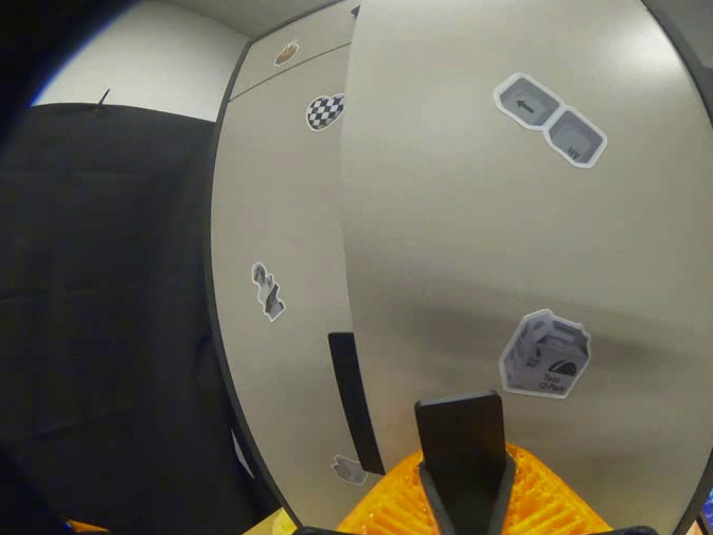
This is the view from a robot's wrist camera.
Question: Work out how much farther the point at (628, 402) lies from the camera than the point at (528, 515) does. Give it in cm.
Answer: 7.2 cm

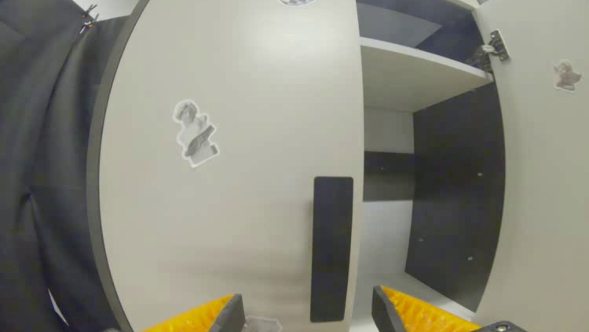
Question: Work out how much farther the point at (434, 101) lies from the camera than the point at (288, 324) does. Give it in cm.
Answer: 20.7 cm

